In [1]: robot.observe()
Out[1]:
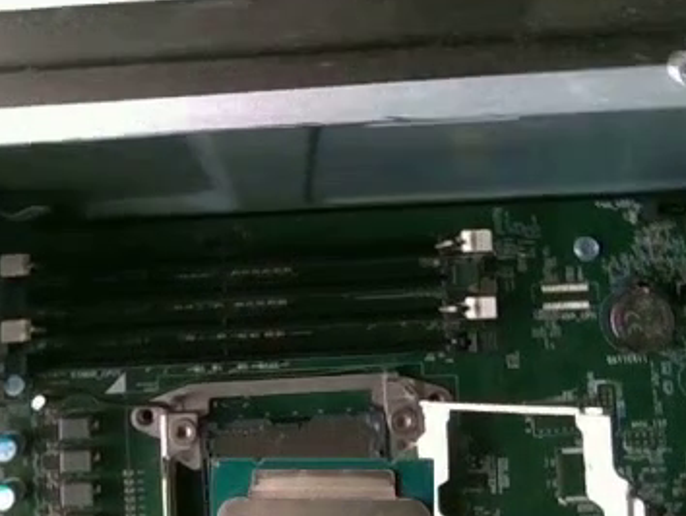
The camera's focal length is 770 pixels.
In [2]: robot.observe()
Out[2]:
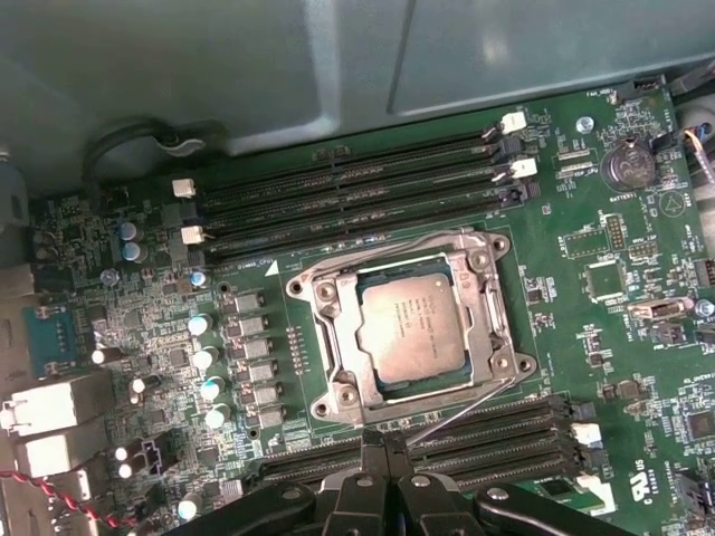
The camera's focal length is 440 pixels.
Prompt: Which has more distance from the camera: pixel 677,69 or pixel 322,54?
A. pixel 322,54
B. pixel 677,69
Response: B. pixel 677,69

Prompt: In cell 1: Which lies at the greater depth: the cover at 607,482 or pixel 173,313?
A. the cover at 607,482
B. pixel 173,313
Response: B. pixel 173,313

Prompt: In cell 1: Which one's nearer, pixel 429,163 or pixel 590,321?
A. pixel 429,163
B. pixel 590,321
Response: A. pixel 429,163

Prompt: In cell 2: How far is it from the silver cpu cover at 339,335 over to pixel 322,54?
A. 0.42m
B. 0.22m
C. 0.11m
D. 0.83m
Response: C. 0.11m

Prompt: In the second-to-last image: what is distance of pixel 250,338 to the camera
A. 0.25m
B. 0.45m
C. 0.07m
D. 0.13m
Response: A. 0.25m

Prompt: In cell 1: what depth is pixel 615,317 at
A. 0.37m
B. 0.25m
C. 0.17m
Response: B. 0.25m

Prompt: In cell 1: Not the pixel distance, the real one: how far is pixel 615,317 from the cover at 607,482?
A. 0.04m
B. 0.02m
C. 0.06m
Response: C. 0.06m

